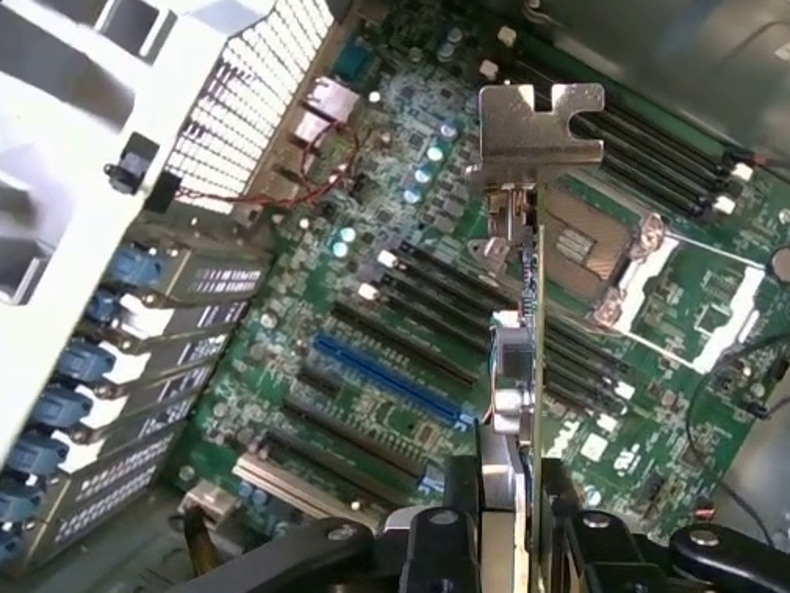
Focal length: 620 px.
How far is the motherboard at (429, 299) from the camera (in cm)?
34.8
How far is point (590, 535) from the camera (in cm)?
10.4
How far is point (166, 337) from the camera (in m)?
0.260
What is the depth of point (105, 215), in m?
0.194
